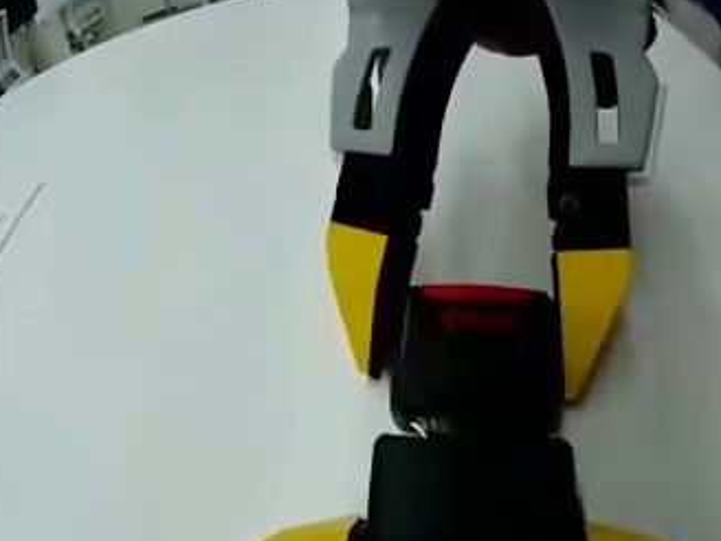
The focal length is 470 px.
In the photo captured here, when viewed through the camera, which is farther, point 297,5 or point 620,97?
point 297,5

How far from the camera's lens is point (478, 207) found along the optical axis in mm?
197

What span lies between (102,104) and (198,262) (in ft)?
1.003

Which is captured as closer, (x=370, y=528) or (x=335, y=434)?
(x=370, y=528)

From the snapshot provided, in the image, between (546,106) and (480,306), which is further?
(546,106)

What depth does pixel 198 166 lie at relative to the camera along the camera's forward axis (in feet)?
0.850

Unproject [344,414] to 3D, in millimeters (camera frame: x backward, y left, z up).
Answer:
(-145, 6, -46)

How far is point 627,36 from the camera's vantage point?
0.329ft

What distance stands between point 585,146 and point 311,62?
0.276 metres

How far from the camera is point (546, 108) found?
246 mm

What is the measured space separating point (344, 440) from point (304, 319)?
5.1 cm

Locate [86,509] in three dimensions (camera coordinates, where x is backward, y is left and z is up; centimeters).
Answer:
(-13.4, 10.7, -8.3)

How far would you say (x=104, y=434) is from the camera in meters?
0.154

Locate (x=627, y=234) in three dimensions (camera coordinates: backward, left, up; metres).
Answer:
(-0.110, -0.072, 0.011)

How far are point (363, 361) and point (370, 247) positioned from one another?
3.8cm

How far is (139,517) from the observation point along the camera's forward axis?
0.428 feet

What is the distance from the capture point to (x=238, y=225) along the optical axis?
0.215m

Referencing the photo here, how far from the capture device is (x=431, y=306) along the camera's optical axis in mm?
135

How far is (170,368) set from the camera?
0.168 m

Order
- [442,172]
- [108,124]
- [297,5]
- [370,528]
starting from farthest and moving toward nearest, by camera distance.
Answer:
1. [297,5]
2. [108,124]
3. [442,172]
4. [370,528]

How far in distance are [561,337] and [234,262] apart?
5.44 inches

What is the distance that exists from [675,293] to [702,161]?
108 mm

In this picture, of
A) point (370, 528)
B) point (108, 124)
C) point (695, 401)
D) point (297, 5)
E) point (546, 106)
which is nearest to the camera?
point (370, 528)
